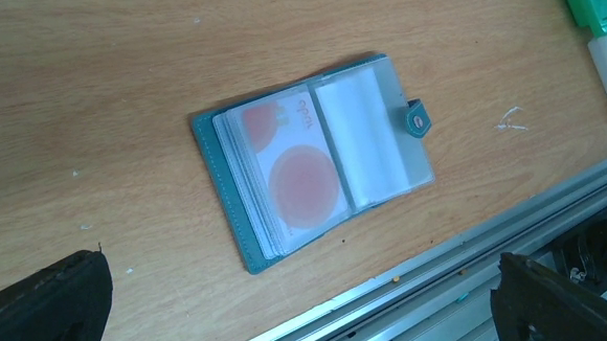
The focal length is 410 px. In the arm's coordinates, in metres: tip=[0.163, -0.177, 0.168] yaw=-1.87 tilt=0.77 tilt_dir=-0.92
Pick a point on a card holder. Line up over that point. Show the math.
Card holder: at (302, 157)
Where the gripper would land: (164, 225)
Offset right in the picture ≈ 0.081 m
Offset up in the picture ≈ 0.043 m
Picture right, in the arm's axes = (cos(yaw), sin(yaw)) = (cos(-1.87), sin(-1.87)) = (-0.295, -0.956)
Picture up, in the arm's axes = (-sin(yaw), cos(yaw)) = (0.956, -0.295)
Move = offset right * picture right + offset up * picture up = 0.081 * (-0.295, -0.956) + 0.043 * (0.956, -0.295) = (0.017, -0.090) m
Goal = tip + move = (0.163, -0.177) + (0.017, -0.090) = (0.180, -0.267) m
Length of the move = sqrt(0.017^2 + (-0.090)^2) = 0.092 m
Already lined up (within 0.02 m)? 0.092 >= 0.02, so no
